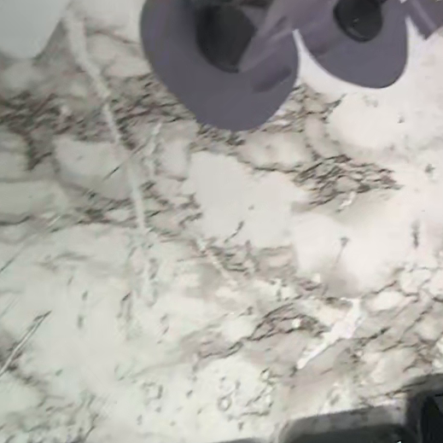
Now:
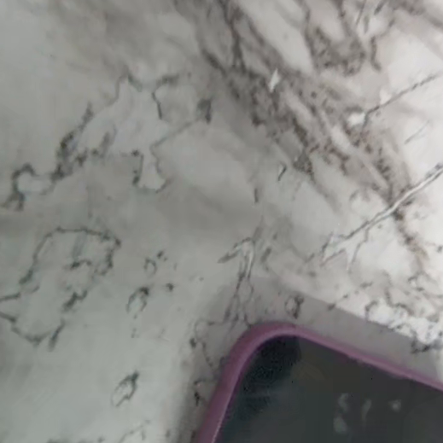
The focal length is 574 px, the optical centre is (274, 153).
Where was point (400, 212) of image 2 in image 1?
[13, 365]
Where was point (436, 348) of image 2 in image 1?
[80, 441]
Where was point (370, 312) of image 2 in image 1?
out of view
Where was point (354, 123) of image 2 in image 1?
out of view
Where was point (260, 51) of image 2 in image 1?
out of view
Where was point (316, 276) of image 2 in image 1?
out of view
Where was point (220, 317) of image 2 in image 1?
out of view
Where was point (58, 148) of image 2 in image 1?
out of view
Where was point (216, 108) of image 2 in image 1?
out of view
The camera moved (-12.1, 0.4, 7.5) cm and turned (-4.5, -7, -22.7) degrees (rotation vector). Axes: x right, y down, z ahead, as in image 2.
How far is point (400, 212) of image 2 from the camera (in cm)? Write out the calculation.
Match in image 1: (13, 365)
Lens distortion: small, but non-square pixels can throw off triangulation
Estimated depth ≈ 15.1 cm
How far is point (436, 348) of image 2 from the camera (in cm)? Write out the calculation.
Match in image 1: (80, 441)
Lens distortion: small, but non-square pixels can throw off triangulation
Estimated depth ≈ 15.6 cm
